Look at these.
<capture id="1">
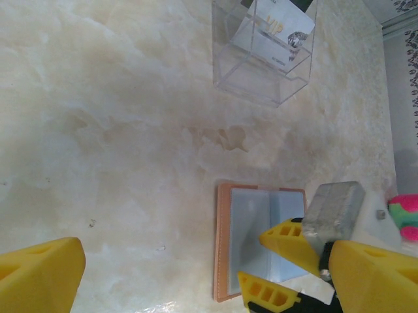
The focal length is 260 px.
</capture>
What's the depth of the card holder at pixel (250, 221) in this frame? It's about 0.253 m away.
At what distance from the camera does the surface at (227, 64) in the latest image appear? Maybe 0.267 m.
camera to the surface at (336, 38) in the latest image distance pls Around 0.477 m.
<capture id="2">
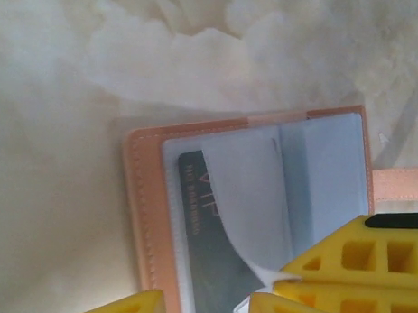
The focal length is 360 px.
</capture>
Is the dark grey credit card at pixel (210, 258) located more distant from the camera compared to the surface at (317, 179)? no
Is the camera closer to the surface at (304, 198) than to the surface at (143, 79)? no
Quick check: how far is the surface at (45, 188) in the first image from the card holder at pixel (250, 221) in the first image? Looks like 0.178 m.
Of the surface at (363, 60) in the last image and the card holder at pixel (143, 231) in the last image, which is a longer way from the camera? The surface at (363, 60) in the last image, by depth.
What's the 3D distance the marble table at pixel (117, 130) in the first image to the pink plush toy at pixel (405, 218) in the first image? It's about 0.613 m.
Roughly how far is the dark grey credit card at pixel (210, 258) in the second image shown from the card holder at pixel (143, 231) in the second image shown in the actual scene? roughly 0.033 m
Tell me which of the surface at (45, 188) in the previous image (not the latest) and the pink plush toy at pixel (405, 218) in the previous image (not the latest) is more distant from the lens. I think the pink plush toy at pixel (405, 218) in the previous image (not the latest).
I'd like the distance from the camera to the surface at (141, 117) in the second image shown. It's 0.123 m away.
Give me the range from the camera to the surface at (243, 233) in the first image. Looks like 0.244 m.
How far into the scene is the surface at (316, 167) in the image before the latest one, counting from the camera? It's about 0.369 m away.
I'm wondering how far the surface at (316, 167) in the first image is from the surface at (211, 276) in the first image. Roughly 0.230 m in a straight line.
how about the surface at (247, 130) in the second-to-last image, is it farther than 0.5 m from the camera no
